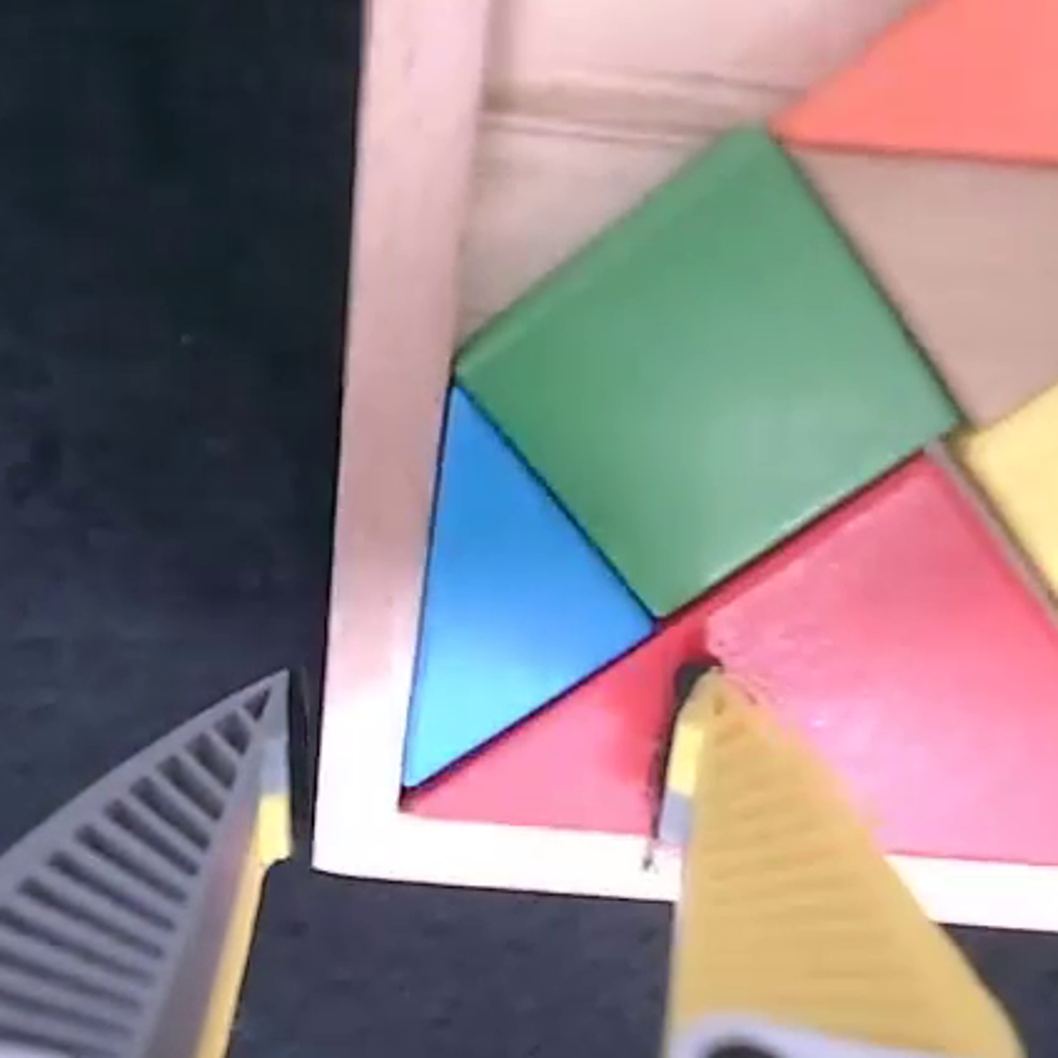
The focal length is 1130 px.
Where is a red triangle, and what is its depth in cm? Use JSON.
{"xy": [892, 724], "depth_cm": 12.2}
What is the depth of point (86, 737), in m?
0.130
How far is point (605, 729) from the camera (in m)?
0.124
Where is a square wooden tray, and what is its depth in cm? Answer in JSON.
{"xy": [405, 447], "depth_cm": 11.1}
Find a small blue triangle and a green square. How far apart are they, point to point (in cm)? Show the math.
Small blue triangle: at (515, 597), depth ≈ 11.8 cm
Green square: at (707, 373), depth ≈ 10.7 cm
Gap across the image ≈ 2.7 cm
Depth gap = 11.8 - 10.7 = 1.1 cm
Distance = √(gap across the image² + depth gap²) = √(2.7² + 1.1²) = 2.9 cm
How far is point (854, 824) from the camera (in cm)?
10.1
